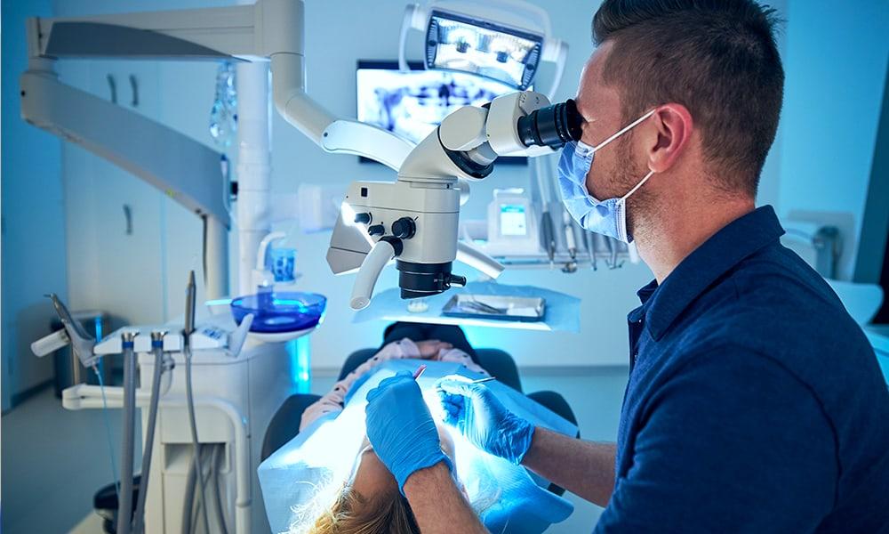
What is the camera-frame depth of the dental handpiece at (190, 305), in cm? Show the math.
Edges: (192, 270), (188, 338)
Actual span parallel to the image plane ≈ 14.8 cm
Apparent span = sqrt((192 - 188)^2 + (338 - 270)^2) = 68 px
Focal length ≈ 610 px
Distance from the camera = focal length * actual span / apparent span = 610 * 14.8 / 68 = 132.8 cm
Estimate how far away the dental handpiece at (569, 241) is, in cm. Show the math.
Edges: (567, 212), (570, 273)
Actual span parallel to the image plane ≈ 20.3 cm
Apparent span = sqrt((570 - 567)^2 + (273 - 212)^2) = 61 px
Distance from the camera = focal length * actual span / apparent span = 610 * 20.3 / 61 = 203.0 cm
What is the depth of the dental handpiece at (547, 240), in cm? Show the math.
Edges: (546, 210), (550, 263)
Actual span parallel to the image plane ≈ 17.9 cm
Apparent span = sqrt((550 - 546)^2 + (263 - 210)^2) = 53 px
Distance from the camera = focal length * actual span / apparent span = 610 * 17.9 / 53 = 206.0 cm
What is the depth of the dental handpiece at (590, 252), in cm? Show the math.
Edges: (592, 232), (593, 270)
Actual span parallel to the image plane ≈ 12.6 cm
Apparent span = sqrt((593 - 592)^2 + (270 - 232)^2) = 38 px
Distance from the camera = focal length * actual span / apparent span = 610 * 12.6 / 38 = 202.3 cm
